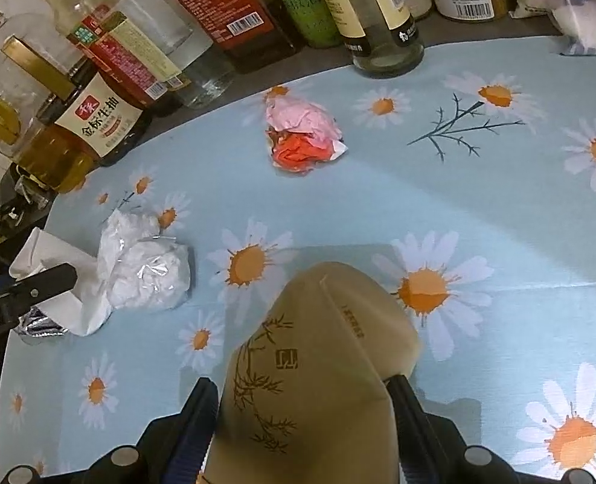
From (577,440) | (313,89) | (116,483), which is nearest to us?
(116,483)

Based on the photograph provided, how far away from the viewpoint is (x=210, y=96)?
13.28 inches

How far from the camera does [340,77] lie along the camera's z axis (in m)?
0.267

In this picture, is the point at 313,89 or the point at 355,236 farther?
the point at 313,89

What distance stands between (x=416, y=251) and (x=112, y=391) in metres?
0.226

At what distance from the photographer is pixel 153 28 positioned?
0.867ft

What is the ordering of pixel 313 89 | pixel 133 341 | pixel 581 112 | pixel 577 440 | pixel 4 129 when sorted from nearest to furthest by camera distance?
pixel 577 440 → pixel 581 112 → pixel 133 341 → pixel 313 89 → pixel 4 129

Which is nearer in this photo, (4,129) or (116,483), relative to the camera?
(116,483)

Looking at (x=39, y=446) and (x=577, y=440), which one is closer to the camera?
(x=577, y=440)

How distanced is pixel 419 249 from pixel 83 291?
0.232m

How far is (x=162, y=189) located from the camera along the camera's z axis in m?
0.309

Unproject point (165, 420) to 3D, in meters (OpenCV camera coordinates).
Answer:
(-0.036, 0.047, 0.086)

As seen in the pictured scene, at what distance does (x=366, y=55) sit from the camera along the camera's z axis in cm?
22.8

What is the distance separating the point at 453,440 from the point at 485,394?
71 mm

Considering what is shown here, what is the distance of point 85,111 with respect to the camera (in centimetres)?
33.3

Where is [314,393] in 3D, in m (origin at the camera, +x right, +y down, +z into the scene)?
(0.004, 0.039, 0.091)

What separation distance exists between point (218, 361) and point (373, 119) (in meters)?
0.177

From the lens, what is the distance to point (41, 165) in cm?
40.3

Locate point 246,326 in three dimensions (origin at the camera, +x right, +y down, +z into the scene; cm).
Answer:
(-2.8, 4.6, 20.0)

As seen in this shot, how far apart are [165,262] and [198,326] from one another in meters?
0.044

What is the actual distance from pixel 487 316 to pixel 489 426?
0.156 ft

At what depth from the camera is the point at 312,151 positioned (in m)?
0.208

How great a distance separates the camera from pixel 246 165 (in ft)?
0.874
